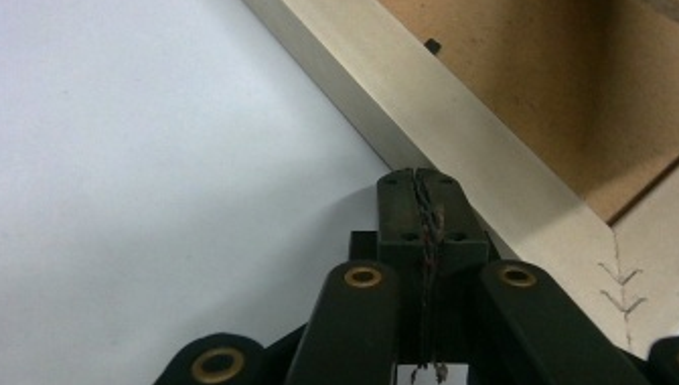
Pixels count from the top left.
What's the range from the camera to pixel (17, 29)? It's 13.6 centimeters away.
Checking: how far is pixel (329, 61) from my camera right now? 11.8 centimeters, roughly.
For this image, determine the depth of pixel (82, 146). Roughly 12.0 centimeters.
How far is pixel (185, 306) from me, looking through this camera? Looks like 10.3 centimeters.
